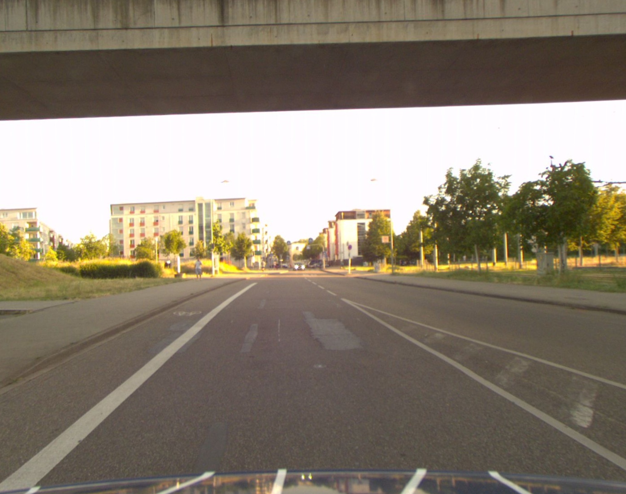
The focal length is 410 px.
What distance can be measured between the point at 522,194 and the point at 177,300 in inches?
661

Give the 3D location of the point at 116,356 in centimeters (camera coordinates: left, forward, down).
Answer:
(346, 688, 192)

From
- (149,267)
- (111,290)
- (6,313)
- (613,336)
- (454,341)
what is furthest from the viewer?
(149,267)

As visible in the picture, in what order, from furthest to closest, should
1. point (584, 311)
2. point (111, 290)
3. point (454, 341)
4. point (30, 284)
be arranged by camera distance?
point (30, 284)
point (111, 290)
point (584, 311)
point (454, 341)

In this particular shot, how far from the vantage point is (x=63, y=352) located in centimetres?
672

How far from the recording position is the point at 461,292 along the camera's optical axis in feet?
61.2

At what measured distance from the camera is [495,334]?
29.6 ft

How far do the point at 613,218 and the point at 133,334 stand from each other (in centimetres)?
5197

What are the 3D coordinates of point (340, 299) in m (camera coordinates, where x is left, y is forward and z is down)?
(-1.06, 16.39, 2.10)

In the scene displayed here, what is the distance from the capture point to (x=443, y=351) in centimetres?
728

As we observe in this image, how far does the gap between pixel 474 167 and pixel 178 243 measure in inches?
1501

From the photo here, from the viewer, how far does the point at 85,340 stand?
774 centimetres

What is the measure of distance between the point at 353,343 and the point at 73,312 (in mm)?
8861

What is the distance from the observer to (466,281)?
24.4 m

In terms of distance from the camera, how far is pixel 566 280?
20.4 m

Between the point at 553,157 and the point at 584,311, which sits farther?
the point at 553,157

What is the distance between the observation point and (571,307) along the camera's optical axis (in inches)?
512

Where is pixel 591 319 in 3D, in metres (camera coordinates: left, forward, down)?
(-7.15, 11.17, 1.91)

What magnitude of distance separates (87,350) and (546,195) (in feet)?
70.1

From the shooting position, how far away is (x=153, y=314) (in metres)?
11.3

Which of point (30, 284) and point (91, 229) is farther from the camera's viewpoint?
point (91, 229)

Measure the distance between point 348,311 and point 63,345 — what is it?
25.6ft

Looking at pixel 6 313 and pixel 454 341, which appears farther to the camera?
pixel 6 313
